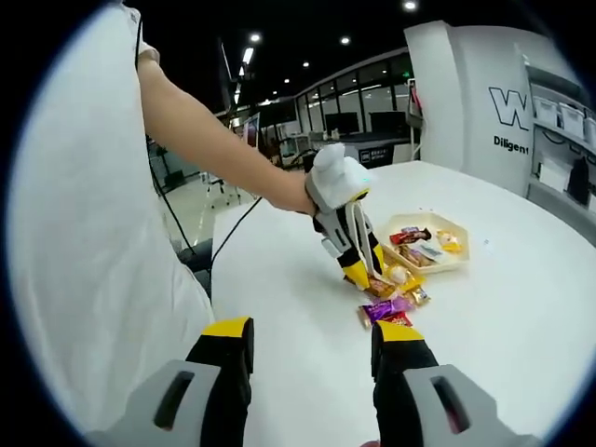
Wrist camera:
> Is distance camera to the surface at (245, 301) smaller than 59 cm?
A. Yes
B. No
A
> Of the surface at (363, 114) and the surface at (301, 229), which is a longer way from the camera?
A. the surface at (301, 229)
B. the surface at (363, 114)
B
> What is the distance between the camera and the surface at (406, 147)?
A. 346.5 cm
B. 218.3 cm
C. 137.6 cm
B
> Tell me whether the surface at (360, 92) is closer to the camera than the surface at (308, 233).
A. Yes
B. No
B
